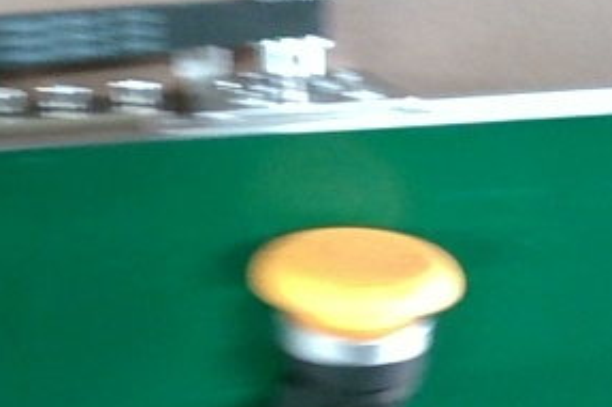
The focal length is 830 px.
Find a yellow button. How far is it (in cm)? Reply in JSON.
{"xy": [350, 282], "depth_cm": 17.2}
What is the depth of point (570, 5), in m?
0.238
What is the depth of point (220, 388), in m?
0.194
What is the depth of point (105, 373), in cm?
19.1
